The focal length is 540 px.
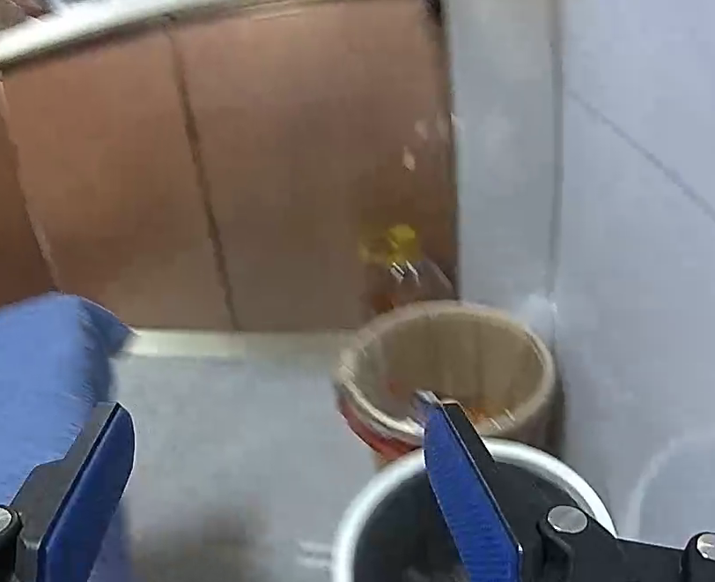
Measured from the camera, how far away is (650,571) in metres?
0.072

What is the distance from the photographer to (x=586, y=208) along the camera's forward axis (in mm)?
568

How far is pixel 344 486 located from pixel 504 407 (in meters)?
0.290

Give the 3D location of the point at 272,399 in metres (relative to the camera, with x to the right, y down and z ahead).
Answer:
(-0.166, 0.218, 1.059)

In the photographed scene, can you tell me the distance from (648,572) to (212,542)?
0.826 metres

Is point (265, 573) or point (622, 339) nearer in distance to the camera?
point (622, 339)

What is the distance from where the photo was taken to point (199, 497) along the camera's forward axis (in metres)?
0.848

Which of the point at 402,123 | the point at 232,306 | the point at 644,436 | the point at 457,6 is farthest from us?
the point at 232,306

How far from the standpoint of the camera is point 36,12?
119.2 centimetres

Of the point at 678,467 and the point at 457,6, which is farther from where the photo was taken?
the point at 457,6

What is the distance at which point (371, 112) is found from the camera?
0.857m

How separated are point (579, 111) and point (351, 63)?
0.404 metres

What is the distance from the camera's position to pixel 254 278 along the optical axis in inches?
41.34

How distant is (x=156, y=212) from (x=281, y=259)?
265 millimetres

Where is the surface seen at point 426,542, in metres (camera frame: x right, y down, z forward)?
(0.081, 0.269, 0.538)

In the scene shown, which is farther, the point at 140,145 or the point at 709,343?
the point at 140,145

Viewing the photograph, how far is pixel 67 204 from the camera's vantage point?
101.2 cm

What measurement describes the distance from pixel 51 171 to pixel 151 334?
430mm

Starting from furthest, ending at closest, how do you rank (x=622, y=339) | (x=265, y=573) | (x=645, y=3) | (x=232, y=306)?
(x=232, y=306) → (x=265, y=573) → (x=622, y=339) → (x=645, y=3)

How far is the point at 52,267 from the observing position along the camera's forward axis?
110.9 cm

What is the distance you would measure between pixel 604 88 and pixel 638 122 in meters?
0.094

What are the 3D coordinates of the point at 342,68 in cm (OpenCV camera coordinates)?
(-1.6, -35.7, 82.3)

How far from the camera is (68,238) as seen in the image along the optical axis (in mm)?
1058
